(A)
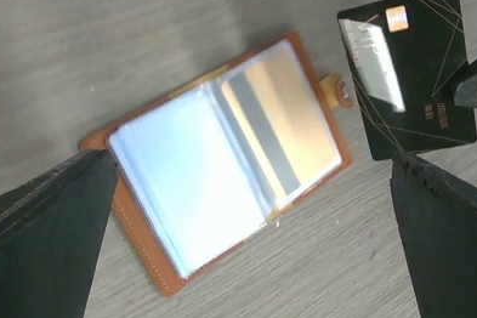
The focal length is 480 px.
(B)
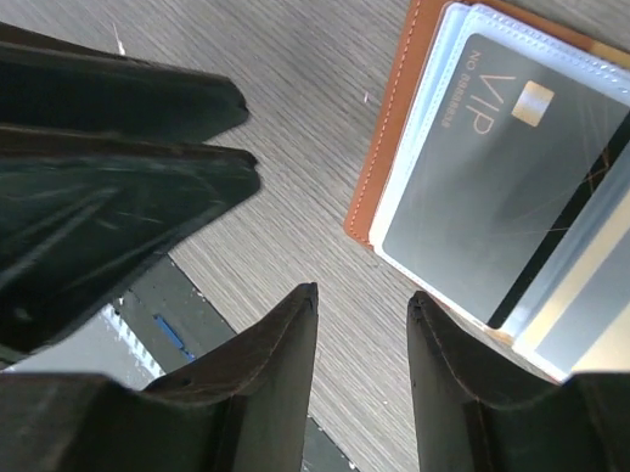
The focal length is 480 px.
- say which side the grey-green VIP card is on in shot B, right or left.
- Right
